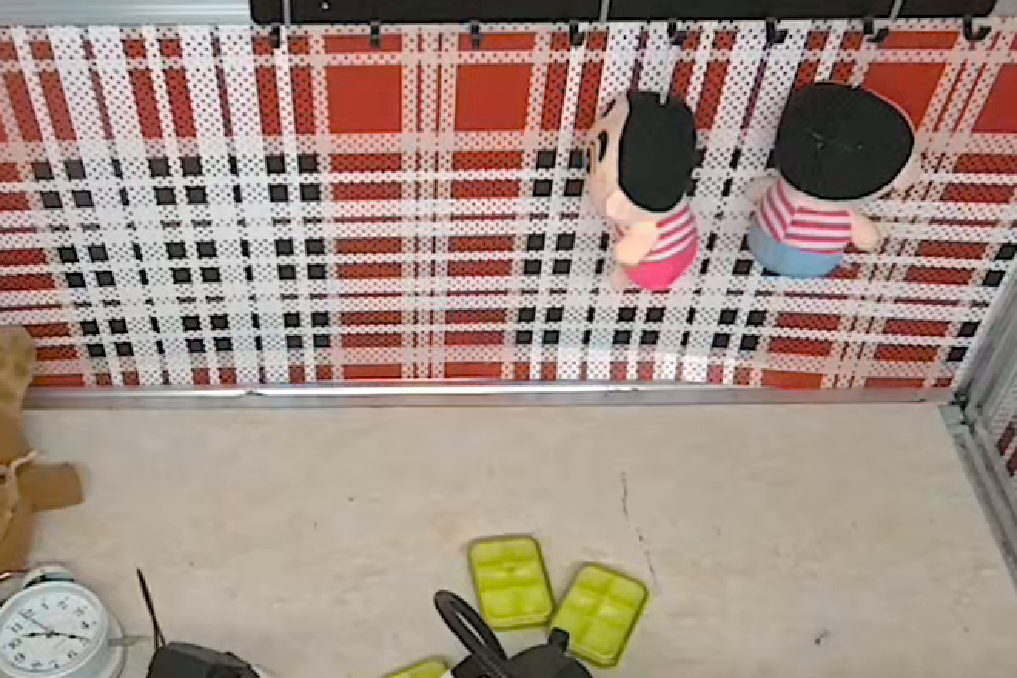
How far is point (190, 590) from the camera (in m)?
1.08
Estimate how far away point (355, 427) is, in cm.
122.0
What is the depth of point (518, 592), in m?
1.06
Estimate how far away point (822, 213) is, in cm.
99.4
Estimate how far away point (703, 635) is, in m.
1.05
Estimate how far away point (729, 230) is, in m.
1.14
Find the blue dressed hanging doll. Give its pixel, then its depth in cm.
(837, 147), 93.9 cm
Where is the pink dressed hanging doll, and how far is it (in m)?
(643, 167), 0.963 m
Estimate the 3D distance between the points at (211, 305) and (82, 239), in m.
0.15
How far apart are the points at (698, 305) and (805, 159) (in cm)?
27.5
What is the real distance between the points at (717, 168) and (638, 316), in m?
0.20
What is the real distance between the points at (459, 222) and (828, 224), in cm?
34.7
